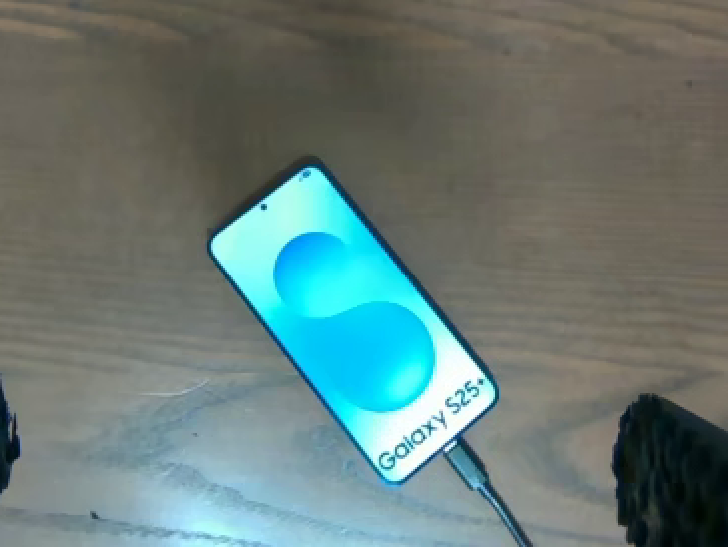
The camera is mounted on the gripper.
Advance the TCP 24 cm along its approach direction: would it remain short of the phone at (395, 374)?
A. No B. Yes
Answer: A
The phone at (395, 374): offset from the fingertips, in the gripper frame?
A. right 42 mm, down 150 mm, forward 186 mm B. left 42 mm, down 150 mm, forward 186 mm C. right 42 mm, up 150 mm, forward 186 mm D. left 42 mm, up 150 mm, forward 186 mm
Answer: A
